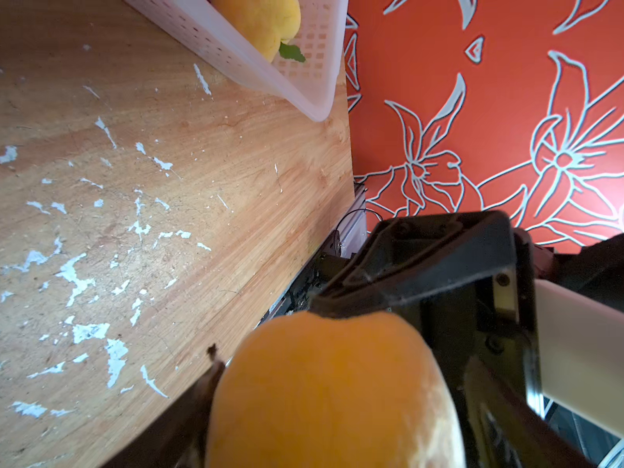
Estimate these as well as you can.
Give me the fingertip distance to the pale pink basket at <190, 20>. (in centimeters) A rough figure will do. Digits only.
Answer:
18
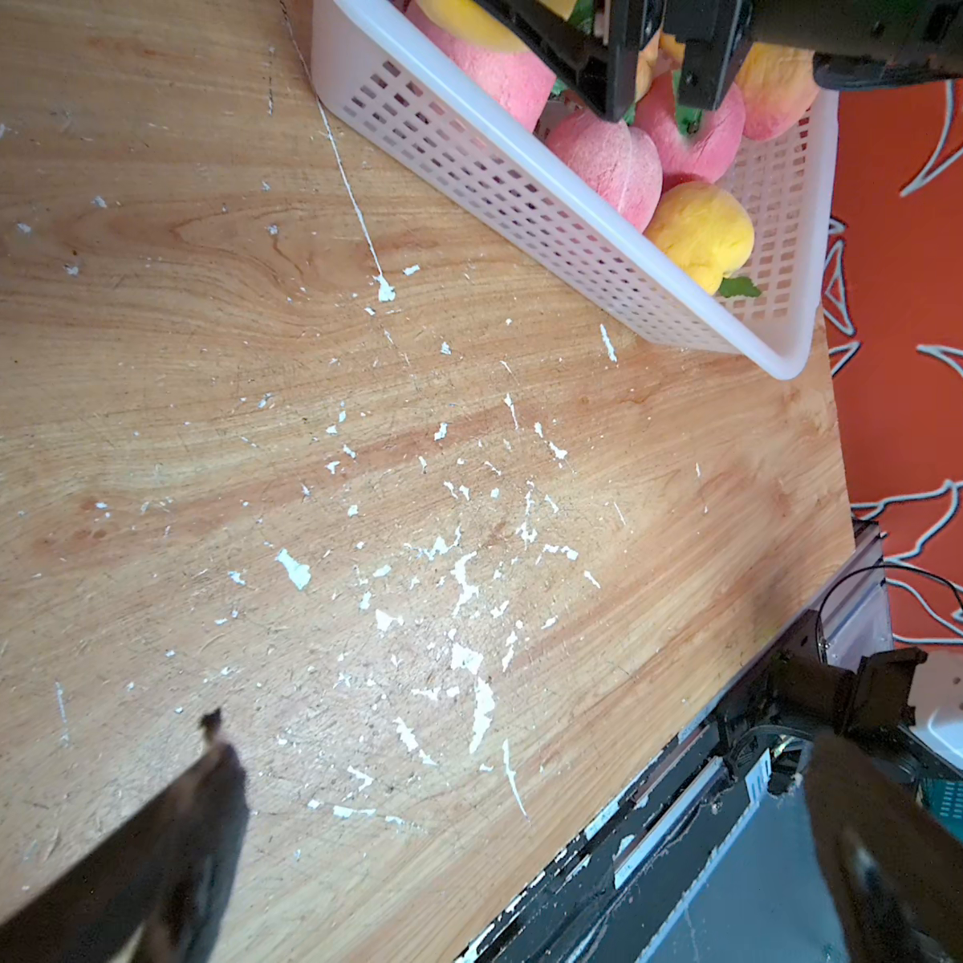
Give me the fingertip distance to the basket at <470, 162>. (in centimeters) A rough figure will do. Digits only.
Answer:
24
